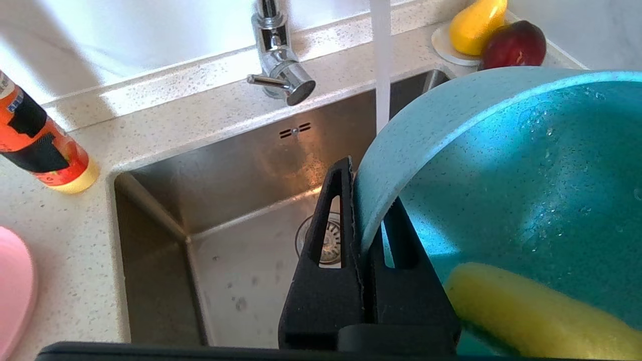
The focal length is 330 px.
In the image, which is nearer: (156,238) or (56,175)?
(56,175)

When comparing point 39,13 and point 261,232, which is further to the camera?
point 261,232

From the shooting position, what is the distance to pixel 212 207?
540mm

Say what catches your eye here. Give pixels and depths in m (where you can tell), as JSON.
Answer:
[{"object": "orange detergent bottle", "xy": [40, 150], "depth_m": 0.323}, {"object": "pear", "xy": [476, 20], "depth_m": 0.449}, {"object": "sponge", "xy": [526, 311]}, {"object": "red fruit", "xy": [514, 42], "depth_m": 0.404}, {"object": "pink plate", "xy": [12, 291], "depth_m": 0.324}, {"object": "drain strainer", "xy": [328, 240]}]

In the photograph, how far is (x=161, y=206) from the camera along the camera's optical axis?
19.08 inches

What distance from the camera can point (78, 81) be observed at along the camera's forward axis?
40.9 centimetres

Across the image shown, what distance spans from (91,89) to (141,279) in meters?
0.259

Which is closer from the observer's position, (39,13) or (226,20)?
(39,13)

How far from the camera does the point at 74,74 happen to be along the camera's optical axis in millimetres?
403

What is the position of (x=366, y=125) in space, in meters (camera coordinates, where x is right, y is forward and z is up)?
(0.075, 0.555, 0.104)

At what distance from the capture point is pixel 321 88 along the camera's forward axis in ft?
1.586

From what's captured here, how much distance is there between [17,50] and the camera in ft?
1.187

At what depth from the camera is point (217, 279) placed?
1.779ft

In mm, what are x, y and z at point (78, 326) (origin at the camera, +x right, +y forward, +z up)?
(-242, 316, -138)

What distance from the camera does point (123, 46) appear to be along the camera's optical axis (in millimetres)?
403

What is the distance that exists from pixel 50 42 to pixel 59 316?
305 millimetres

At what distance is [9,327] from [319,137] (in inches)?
16.66

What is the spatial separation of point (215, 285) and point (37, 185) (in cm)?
28.0
